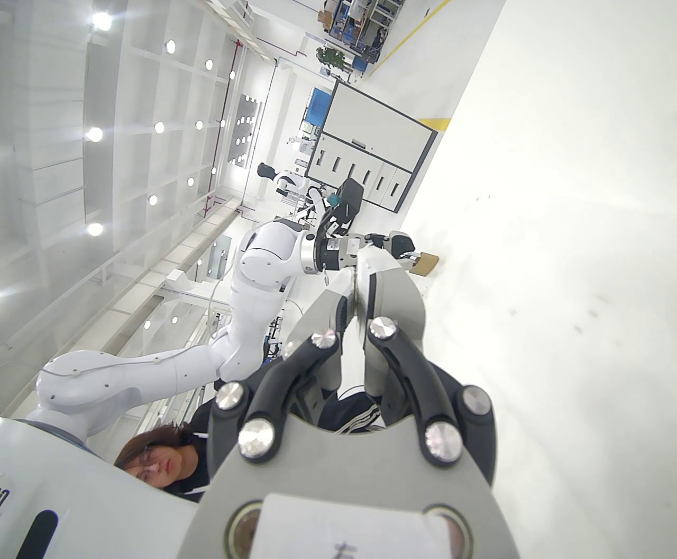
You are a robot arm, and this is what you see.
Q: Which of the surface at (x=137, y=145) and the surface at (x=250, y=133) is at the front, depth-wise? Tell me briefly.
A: The surface at (x=137, y=145) is nearer.
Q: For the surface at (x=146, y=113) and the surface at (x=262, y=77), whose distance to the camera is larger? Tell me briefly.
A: The surface at (x=262, y=77), it's more distant.
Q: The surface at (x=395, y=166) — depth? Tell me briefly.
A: The camera is 2.21 m from the surface at (x=395, y=166).
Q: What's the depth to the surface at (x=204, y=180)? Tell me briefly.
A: 5.87 m.
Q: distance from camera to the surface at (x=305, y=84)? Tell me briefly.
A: It's roughly 5.86 m from the lens.
